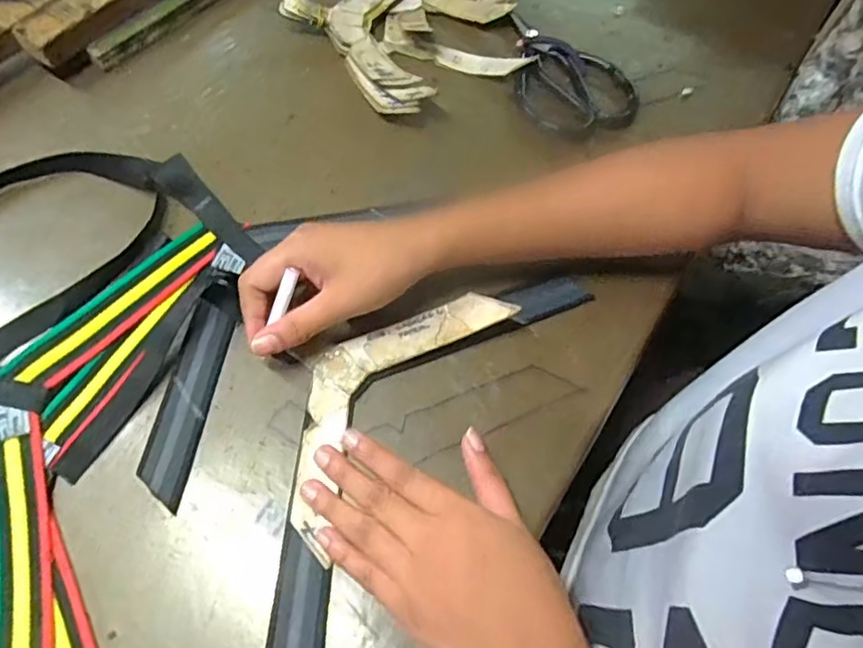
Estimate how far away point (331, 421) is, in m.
0.358
